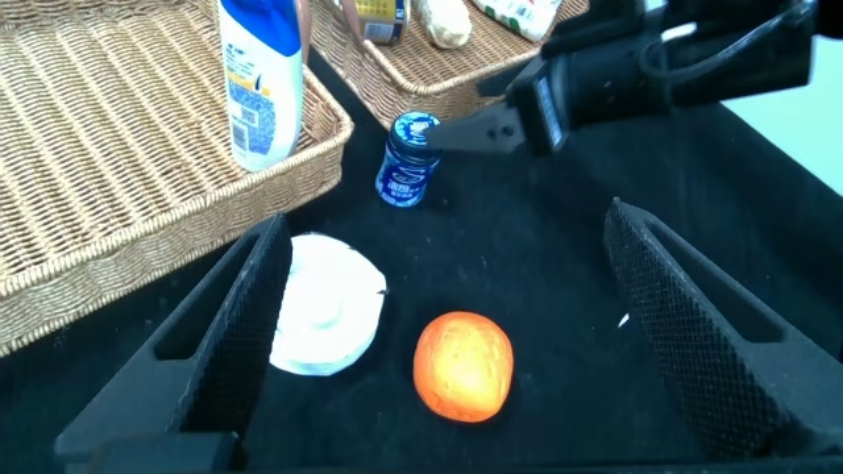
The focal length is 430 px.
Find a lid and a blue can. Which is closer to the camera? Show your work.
Lid: pixel (327, 306), depth ≈ 32.3 cm
Blue can: pixel (410, 161), depth ≈ 35.9 cm
Comparison: 32.3 < 35.9
Closer: lid
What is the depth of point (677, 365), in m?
0.09
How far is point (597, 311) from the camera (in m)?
0.41
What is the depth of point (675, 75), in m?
0.22
